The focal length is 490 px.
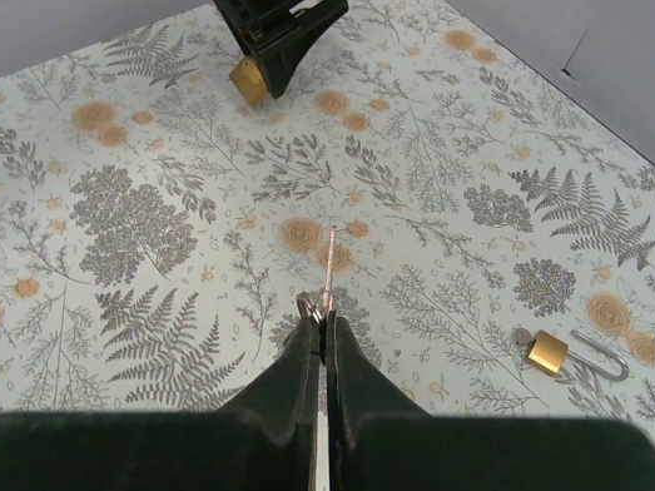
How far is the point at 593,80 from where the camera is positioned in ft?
1.874

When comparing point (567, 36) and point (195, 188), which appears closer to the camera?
point (195, 188)

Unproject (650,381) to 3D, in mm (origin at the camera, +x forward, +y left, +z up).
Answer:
(400, -269, -113)

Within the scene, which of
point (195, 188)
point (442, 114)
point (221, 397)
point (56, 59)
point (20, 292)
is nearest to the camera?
point (221, 397)

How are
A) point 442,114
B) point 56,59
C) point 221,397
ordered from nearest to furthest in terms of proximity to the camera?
1. point 221,397
2. point 442,114
3. point 56,59

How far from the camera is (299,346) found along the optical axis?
0.374 feet

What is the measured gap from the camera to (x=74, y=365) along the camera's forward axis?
39.8 cm

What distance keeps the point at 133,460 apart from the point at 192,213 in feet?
1.530

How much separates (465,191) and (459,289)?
115 mm

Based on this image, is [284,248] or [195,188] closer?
[284,248]

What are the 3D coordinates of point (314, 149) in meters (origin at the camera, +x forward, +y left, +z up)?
(0.528, 0.013, 0.101)

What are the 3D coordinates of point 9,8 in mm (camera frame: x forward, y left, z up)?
(578, 369, 275)

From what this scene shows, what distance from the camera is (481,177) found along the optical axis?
0.512 m

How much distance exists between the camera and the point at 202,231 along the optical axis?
47.0cm

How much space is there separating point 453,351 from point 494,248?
115mm

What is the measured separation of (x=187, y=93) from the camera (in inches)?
22.40

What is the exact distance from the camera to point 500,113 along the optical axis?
56.4cm

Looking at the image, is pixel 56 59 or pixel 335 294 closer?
pixel 335 294

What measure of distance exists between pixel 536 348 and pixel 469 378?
6.2 centimetres

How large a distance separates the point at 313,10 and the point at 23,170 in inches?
13.13

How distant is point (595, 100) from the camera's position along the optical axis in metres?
0.575

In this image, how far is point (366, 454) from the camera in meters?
0.034

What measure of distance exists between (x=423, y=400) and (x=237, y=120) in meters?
0.353
